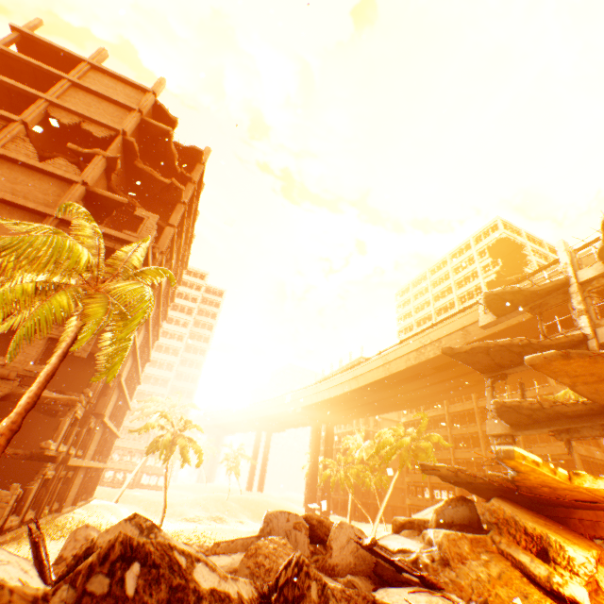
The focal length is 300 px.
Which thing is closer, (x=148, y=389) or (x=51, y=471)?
(x=51, y=471)

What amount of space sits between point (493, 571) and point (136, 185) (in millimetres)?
32905

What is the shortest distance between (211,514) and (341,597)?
47972mm

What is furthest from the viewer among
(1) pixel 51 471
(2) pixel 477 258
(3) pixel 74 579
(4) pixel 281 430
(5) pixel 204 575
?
(4) pixel 281 430

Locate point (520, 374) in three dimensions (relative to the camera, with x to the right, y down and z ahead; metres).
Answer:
(23.09, 7.63, 31.92)

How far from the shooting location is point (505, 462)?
859 cm

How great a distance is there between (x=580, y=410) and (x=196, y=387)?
60.7 m

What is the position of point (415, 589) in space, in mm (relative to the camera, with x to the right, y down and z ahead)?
(2768, 6995, 7352)

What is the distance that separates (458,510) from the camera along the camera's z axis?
38.3 ft

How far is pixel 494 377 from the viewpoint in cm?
1559

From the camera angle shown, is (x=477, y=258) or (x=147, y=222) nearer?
(x=147, y=222)

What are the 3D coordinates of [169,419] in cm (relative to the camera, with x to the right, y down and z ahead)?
(-1107, 981, 2520)

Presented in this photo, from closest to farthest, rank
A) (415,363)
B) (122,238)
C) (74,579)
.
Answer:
(74,579), (122,238), (415,363)

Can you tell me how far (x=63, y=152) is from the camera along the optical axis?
989 inches

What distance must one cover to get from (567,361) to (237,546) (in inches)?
443

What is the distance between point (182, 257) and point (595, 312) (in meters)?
40.2

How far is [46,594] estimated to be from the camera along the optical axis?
2.12 m

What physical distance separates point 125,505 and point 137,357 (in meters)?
24.3

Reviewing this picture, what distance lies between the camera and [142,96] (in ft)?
85.4

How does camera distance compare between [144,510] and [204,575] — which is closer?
[204,575]

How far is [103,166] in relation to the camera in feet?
70.1

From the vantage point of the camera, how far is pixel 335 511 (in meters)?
61.0

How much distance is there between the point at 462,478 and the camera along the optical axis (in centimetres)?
1141
